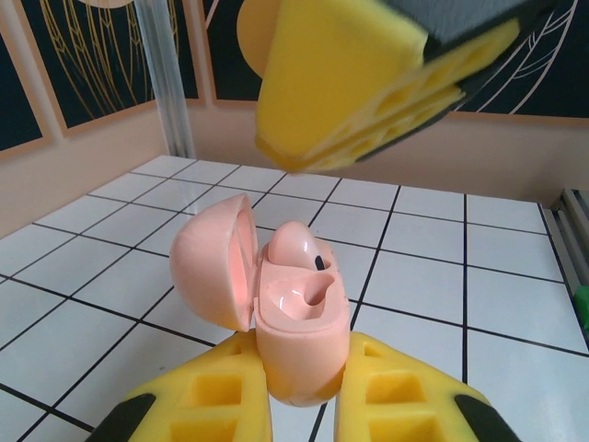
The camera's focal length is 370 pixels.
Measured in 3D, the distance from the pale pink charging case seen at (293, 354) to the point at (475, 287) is 37.4 cm.
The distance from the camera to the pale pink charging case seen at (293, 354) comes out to 6.9 cm.
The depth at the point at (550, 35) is 49.0 cm.
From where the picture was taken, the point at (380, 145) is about 12.1 cm away.
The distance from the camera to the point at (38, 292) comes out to 40.7 cm.
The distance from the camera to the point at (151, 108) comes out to 73.3 cm.
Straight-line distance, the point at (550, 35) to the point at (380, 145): 54.1 cm.
